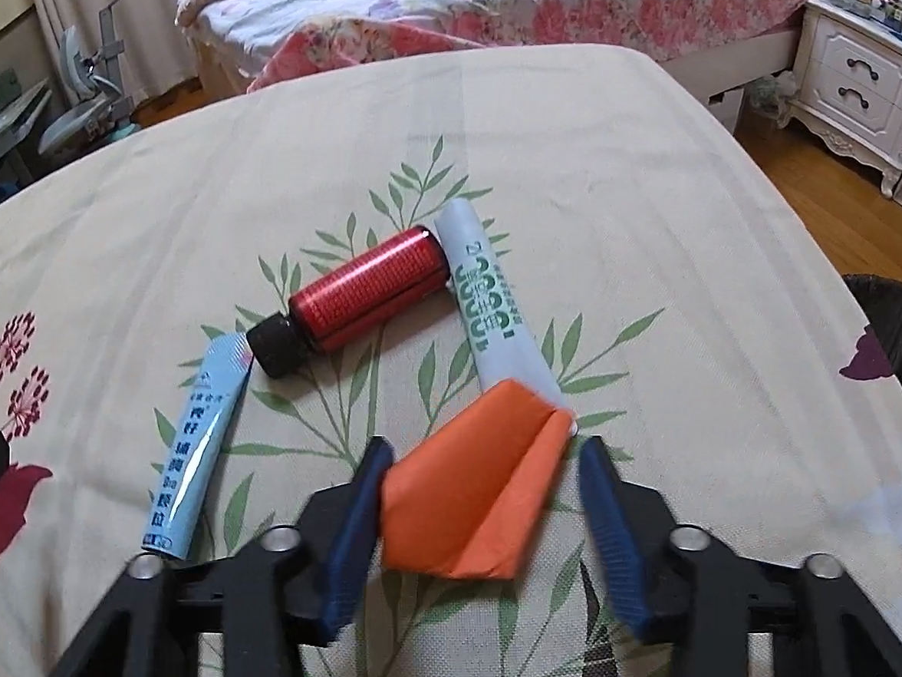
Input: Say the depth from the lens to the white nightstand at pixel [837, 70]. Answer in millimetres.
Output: 1099
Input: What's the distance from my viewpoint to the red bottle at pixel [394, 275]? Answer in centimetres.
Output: 15.2
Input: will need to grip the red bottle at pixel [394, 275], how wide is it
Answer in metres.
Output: 0.023
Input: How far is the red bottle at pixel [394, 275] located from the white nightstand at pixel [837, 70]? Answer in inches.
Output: 70.0
